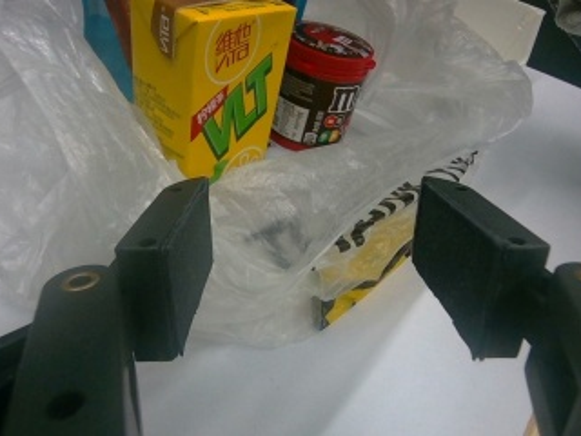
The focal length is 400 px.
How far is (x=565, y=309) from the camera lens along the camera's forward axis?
0.213ft

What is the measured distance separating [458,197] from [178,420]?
0.128 m

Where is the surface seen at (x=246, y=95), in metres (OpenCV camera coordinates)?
(-0.022, -0.060, 0.194)

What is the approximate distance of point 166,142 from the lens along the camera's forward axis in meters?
0.188

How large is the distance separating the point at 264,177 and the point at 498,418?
0.165 m

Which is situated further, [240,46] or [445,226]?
[240,46]

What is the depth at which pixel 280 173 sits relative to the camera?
0.231 metres

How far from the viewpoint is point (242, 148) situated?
21.9cm

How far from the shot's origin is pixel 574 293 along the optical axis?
65 mm

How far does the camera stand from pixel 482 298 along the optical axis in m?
0.081

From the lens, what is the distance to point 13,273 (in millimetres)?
169

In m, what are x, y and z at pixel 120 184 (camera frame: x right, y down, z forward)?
(-0.073, -0.015, 0.170)

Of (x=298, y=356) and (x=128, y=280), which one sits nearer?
(x=128, y=280)

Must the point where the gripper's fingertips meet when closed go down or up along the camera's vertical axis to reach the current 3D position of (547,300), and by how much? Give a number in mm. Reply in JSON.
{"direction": "down", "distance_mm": 20}

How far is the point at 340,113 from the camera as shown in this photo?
0.273 m

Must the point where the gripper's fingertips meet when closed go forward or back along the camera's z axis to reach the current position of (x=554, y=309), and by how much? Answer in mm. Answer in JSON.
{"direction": "back", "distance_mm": 39}

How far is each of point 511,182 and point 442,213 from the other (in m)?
0.287

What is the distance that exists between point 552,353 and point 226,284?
13.8 centimetres

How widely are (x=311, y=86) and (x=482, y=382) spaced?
0.639 feet

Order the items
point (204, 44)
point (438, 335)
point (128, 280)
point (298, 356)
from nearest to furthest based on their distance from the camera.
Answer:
point (128, 280) → point (204, 44) → point (298, 356) → point (438, 335)

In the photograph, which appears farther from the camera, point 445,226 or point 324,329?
point 324,329

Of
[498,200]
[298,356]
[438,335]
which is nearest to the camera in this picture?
[298,356]

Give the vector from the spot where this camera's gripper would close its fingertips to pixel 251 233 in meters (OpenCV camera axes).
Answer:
(-0.025, 0.013, 0.099)

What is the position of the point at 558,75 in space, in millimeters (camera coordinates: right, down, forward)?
(389, -207, 570)

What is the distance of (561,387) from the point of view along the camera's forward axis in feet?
0.212

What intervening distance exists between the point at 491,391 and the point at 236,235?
5.66 inches

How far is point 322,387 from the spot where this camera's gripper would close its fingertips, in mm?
100
